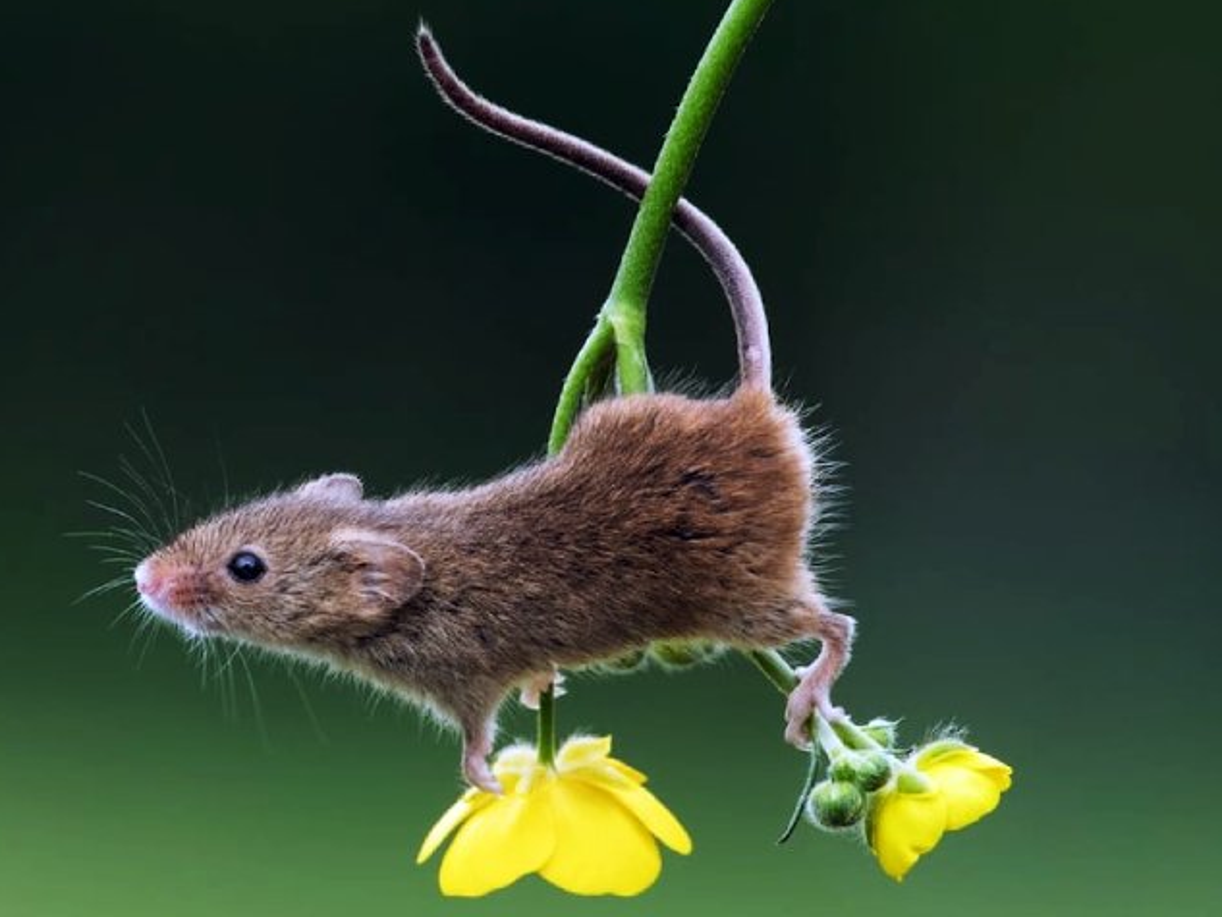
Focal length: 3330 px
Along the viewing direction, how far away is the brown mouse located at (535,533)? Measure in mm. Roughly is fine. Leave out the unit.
278
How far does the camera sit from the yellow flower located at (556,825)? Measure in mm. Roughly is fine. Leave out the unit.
277
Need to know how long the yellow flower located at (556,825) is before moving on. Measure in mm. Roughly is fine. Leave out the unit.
21
